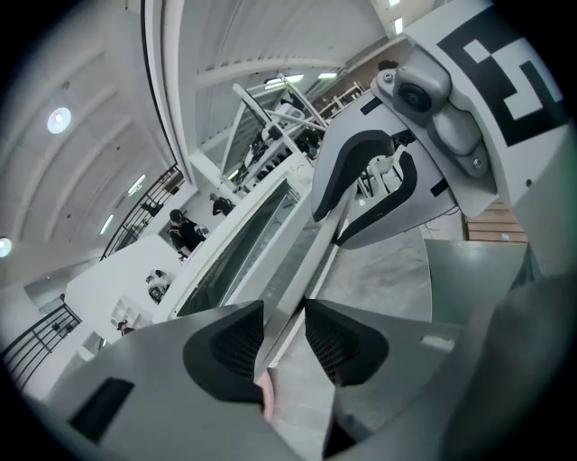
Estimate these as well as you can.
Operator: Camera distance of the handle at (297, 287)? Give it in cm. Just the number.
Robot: 10.0
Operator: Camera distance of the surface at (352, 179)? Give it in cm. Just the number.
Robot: 12.0
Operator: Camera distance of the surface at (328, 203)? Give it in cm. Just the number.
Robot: 11.4
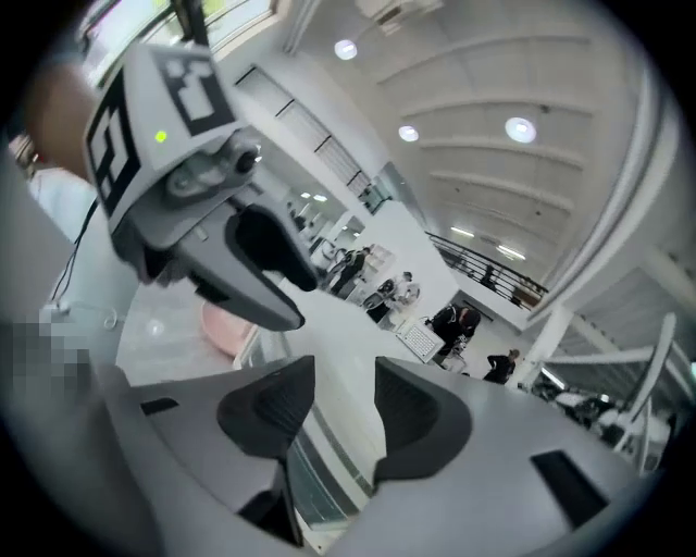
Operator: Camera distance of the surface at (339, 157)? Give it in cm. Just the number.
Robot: 448.8
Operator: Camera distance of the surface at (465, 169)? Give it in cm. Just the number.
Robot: 413.0
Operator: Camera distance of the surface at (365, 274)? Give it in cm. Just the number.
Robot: 469.6
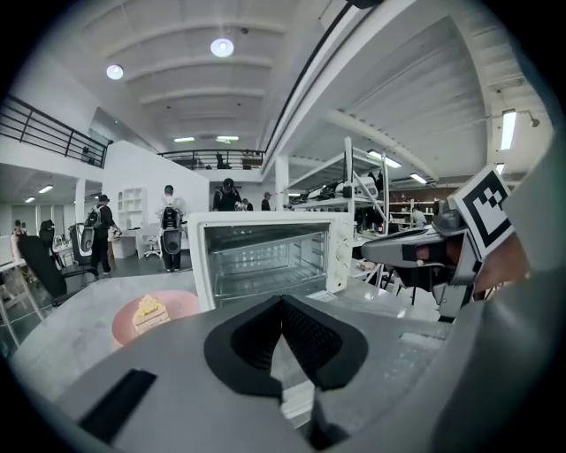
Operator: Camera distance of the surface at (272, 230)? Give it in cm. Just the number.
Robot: 32.5
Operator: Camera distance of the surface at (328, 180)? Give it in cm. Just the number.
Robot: 205.2
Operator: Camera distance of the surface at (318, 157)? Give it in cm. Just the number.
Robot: 329.4
